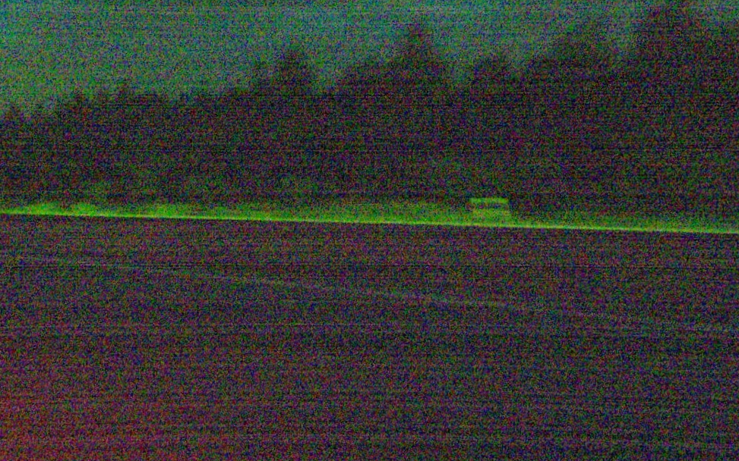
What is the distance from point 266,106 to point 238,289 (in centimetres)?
6339

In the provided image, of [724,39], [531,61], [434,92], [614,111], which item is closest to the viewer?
[724,39]

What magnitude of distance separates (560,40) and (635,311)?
6138 centimetres

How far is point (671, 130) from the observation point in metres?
47.8

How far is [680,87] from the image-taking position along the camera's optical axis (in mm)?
50706

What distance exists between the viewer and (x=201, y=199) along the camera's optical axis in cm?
5348

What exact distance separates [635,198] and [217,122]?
48.0m

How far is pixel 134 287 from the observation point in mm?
11207

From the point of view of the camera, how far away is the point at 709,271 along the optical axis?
30.0 feet

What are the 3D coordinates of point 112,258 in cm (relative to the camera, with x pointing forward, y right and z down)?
(1579, -547, 60)

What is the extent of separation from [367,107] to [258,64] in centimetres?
1640

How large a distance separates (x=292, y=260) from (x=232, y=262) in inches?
54.8

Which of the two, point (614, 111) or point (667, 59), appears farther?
point (614, 111)

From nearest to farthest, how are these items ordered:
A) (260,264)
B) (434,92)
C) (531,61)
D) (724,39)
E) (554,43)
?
(260,264)
(724,39)
(434,92)
(554,43)
(531,61)

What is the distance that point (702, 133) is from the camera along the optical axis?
158 feet

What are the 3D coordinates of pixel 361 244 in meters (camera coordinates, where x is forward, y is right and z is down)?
(12.15, -0.15, 0.22)

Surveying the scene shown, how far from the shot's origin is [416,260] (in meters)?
11.5

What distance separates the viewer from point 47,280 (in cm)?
1245

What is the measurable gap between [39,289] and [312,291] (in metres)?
4.28

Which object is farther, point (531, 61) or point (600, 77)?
point (531, 61)

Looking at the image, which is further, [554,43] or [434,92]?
[554,43]

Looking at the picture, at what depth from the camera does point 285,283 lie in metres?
11.5

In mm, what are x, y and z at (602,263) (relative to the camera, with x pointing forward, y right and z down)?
(9865, 2909, 387)
